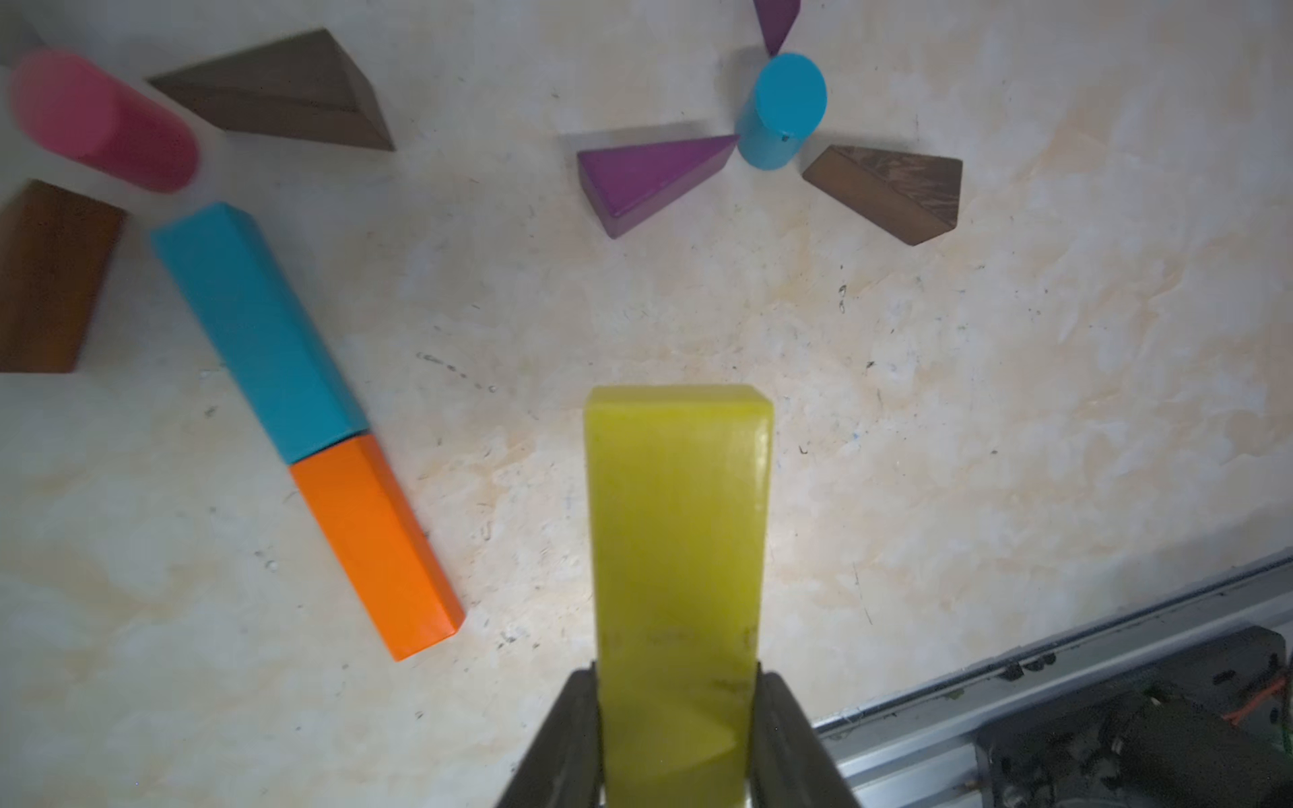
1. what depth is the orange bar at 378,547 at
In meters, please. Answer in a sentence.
The camera sees the orange bar at 378,547 at a depth of 0.187 m.
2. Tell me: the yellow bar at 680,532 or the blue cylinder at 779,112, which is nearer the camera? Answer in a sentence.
Of the blue cylinder at 779,112 and the yellow bar at 680,532, the one nearer the lens is the yellow bar.
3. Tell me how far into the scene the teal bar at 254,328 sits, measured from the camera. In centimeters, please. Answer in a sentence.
Looking through the camera, the teal bar at 254,328 is about 17.0 cm away.
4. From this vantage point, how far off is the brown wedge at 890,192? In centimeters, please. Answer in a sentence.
In this image, the depth of the brown wedge at 890,192 is roughly 19.2 cm.
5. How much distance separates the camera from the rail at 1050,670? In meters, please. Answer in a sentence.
From the viewpoint of this photo, the rail at 1050,670 is 0.258 m away.
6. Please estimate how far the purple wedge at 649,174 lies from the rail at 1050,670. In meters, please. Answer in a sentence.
The distance of the purple wedge at 649,174 from the rail at 1050,670 is about 0.327 m.
